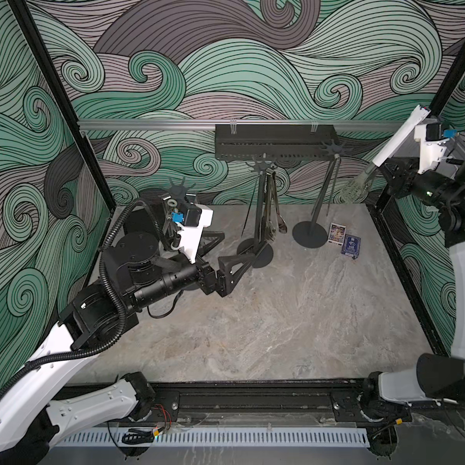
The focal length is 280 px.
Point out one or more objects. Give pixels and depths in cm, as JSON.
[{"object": "black tipped locking tongs", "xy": [270, 177], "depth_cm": 75.0}, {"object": "black base rail", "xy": [350, 398], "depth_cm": 75.9}, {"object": "blue playing card box", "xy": [350, 246], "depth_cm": 107.7}]
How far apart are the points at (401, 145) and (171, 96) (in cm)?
69.6
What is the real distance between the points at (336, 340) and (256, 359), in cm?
25.4
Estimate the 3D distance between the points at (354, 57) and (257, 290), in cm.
78.9
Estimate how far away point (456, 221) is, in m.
0.456
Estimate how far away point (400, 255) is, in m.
1.131
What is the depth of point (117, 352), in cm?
84.2
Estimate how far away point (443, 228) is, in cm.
47.7
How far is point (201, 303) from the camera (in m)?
0.950
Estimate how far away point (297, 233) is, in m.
1.146
